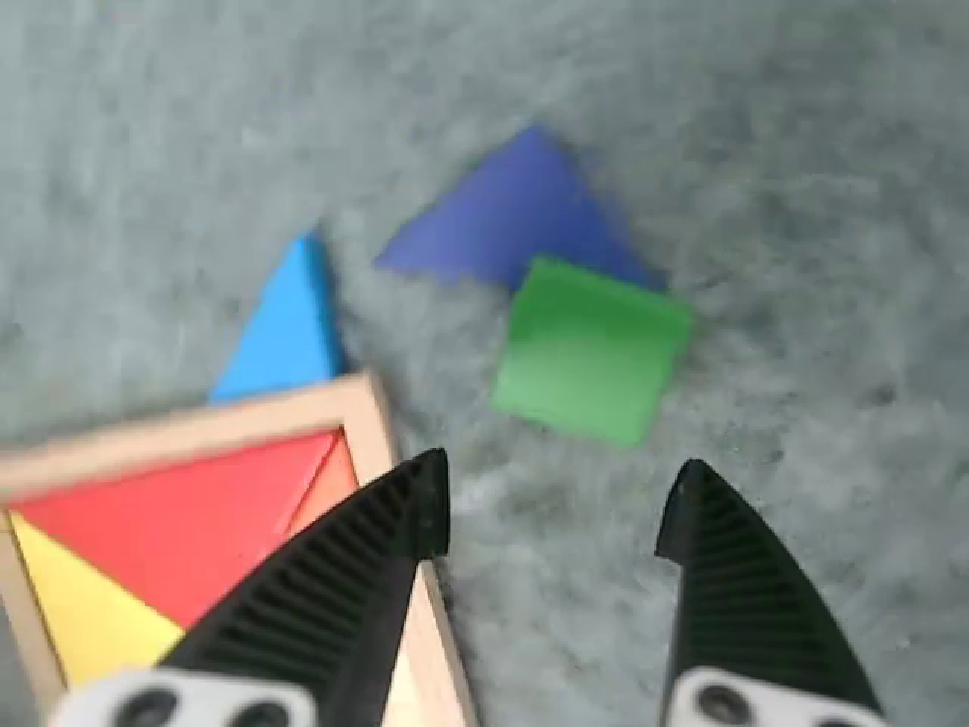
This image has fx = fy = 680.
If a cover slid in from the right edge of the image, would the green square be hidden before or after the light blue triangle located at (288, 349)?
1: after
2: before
2
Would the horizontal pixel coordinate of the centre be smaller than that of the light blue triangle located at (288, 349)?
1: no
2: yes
1
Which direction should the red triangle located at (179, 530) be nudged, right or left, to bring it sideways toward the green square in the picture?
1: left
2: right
2
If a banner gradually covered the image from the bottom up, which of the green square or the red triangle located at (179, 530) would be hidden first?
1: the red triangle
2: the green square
1
